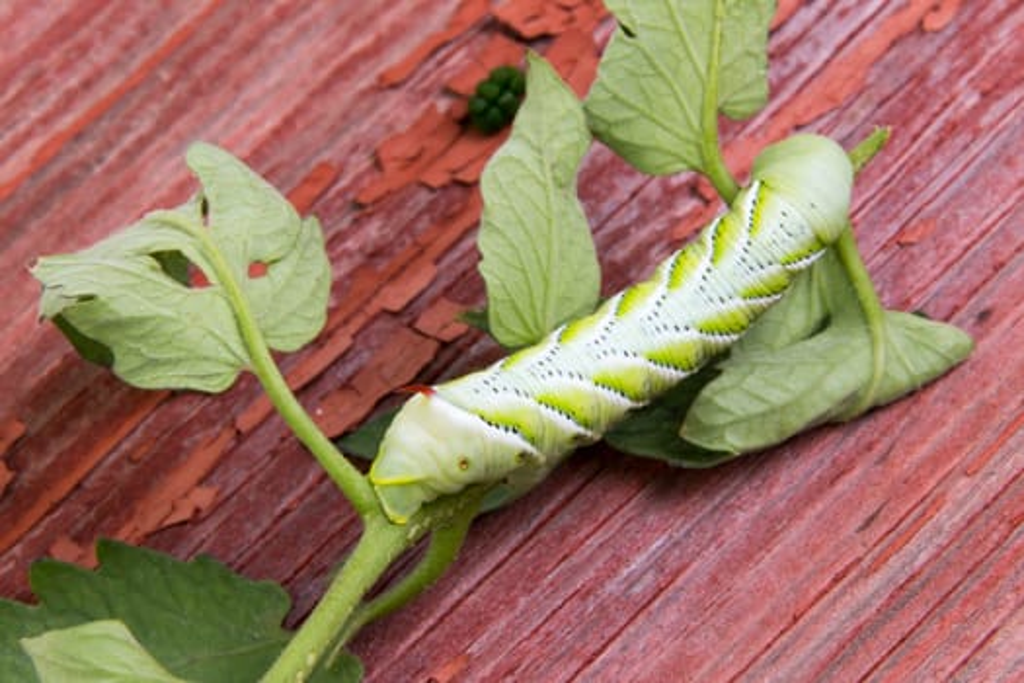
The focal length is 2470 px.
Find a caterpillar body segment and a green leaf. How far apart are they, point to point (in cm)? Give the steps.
Caterpillar body segment: pixel (621, 342), depth: about 32.5 cm
Green leaf: pixel (162, 295), depth: about 32.1 cm
Offset in the image plane: about 6.0 cm
Depth offset = 32.5 - 32.1 = 0.4 cm
Distance = sqrt(offset in the image plane^2 + depth offset^2) = sqrt(6.0^2 + 0.4^2) = 6.0 cm
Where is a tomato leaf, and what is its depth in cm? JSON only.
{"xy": [539, 215], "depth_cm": 33.1}
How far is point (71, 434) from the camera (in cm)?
35.7
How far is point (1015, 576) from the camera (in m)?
0.326
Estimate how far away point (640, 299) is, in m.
0.329
